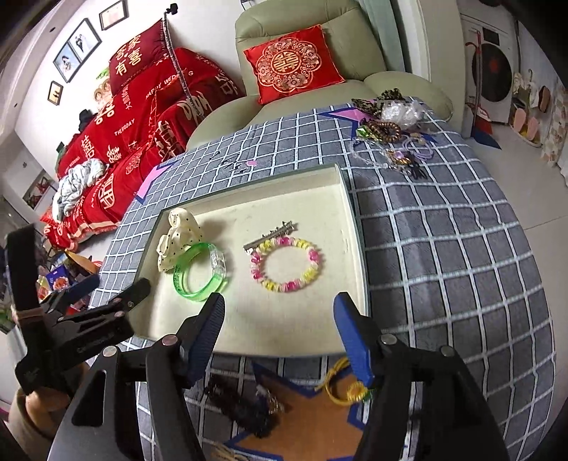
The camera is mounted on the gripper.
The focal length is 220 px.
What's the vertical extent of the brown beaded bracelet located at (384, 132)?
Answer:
0.8in
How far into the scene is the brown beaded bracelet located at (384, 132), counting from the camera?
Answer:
11.5in
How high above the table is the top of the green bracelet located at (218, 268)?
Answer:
0.8in
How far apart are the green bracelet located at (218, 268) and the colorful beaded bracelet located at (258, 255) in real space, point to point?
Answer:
1.9in
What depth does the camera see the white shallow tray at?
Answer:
8.1in
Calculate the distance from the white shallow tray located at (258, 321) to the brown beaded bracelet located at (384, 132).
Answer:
13.2in
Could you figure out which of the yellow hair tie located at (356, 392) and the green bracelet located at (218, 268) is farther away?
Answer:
the green bracelet
